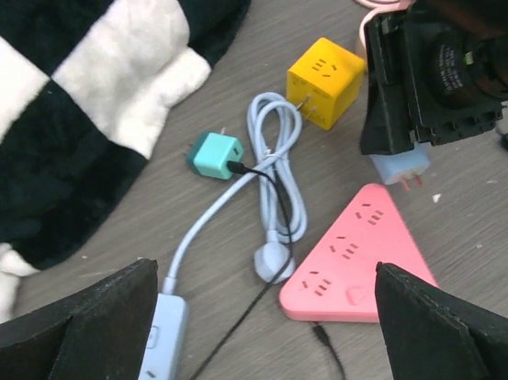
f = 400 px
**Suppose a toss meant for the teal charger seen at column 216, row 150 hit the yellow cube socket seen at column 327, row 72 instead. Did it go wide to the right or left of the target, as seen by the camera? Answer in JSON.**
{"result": "right"}

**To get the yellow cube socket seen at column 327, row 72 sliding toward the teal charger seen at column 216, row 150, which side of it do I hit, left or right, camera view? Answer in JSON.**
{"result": "right"}

